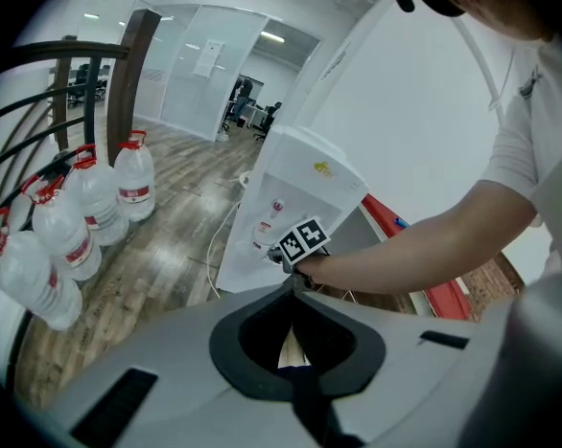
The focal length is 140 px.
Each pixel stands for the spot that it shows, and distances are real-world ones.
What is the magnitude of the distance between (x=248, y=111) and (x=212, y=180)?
396.3 centimetres

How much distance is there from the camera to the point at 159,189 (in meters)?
1.06

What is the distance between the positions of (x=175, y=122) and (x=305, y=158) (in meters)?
3.17

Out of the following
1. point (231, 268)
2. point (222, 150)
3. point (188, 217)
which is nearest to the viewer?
point (231, 268)

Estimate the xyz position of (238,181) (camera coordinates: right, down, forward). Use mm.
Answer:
(-520, -516, 1698)

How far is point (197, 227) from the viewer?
3.274ft

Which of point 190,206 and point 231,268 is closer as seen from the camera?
point 231,268

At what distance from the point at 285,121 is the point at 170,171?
180.1cm

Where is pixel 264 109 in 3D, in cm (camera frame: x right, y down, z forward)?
(-56.9, -353.1, 380.2)

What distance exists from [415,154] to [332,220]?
77.5cm

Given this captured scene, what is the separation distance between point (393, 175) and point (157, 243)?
151.4 cm

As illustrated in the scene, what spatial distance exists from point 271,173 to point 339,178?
164 millimetres

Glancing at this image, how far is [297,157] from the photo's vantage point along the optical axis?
0.30 meters

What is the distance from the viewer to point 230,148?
7.867ft

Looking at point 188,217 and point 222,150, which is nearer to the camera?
point 188,217

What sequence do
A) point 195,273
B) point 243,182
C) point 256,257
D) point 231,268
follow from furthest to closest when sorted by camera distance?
point 243,182 > point 195,273 > point 231,268 > point 256,257

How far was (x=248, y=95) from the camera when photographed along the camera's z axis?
3.60 meters

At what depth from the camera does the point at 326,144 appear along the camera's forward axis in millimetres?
341

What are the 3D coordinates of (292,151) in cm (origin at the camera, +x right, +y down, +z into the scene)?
(2.2, -15.7, 29.5)

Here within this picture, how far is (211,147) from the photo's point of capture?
2.10 metres

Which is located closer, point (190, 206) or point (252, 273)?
point (252, 273)

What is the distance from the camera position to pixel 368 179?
74.1 centimetres

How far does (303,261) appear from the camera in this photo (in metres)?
0.31
